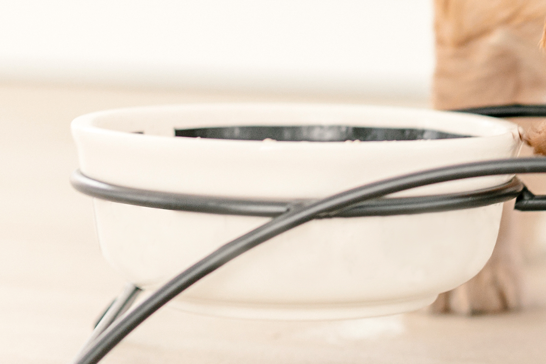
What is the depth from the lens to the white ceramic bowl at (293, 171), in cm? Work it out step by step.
Opposite edges: (76, 154), (516, 154)
Physical size parallel to the image plane: about 13.6 cm
Size in the image = 516 - 76 = 440 px
Focal length: about 3190 px
Distance from the camera = focal length * physical size / size in the image = 3190 * 13.6 / 440 = 98.6 cm
